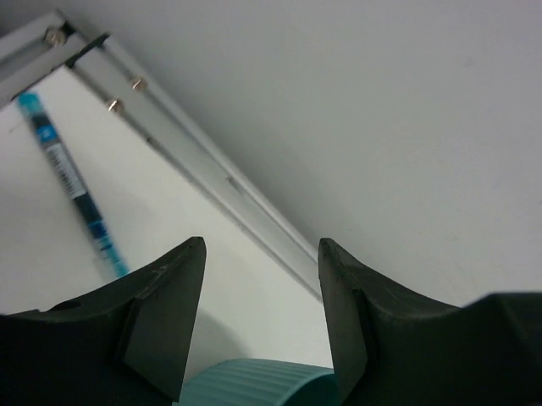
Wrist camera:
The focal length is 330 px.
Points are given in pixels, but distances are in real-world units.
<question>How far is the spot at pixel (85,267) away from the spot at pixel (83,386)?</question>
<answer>Approximately 0.141 metres</answer>
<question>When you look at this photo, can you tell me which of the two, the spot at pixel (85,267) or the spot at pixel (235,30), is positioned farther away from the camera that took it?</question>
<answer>The spot at pixel (235,30)</answer>
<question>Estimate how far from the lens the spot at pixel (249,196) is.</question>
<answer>Approximately 0.316 metres</answer>
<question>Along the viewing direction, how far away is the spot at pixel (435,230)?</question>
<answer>Approximately 0.322 metres</answer>
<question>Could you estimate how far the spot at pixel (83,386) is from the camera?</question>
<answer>Approximately 0.061 metres</answer>
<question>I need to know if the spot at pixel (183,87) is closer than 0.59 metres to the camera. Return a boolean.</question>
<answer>True</answer>
